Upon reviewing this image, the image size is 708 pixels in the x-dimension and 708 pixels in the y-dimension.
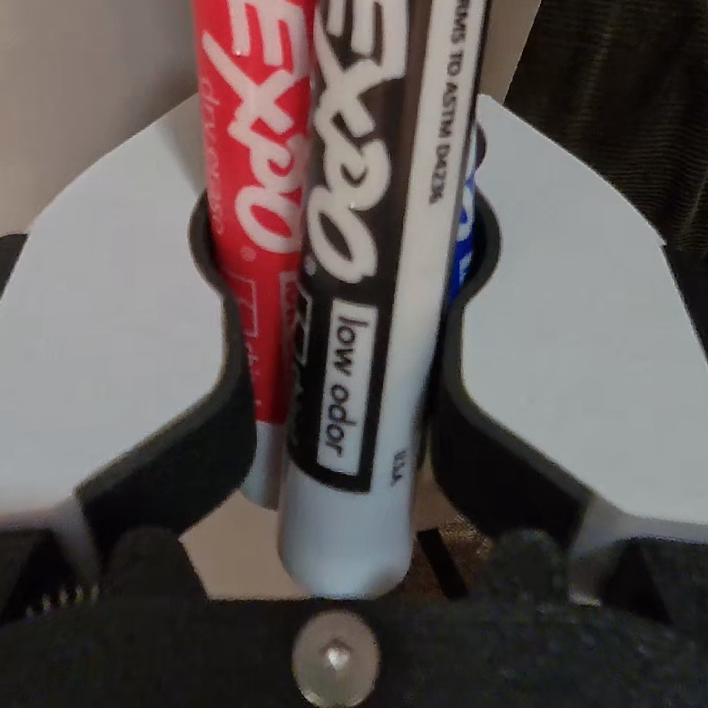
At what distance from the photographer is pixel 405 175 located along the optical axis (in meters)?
0.071

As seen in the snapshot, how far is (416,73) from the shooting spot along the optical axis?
64 mm

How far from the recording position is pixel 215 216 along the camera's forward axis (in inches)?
3.57

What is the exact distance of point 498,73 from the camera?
150mm

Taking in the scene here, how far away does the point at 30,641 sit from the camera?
0.190 ft

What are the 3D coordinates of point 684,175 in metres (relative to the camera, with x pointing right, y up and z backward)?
(0.121, 0.068, -0.258)

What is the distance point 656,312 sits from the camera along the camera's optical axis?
8.5cm

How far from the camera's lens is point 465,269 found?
0.099 metres

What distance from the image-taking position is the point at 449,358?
8.0 cm

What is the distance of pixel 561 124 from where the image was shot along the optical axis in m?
0.245
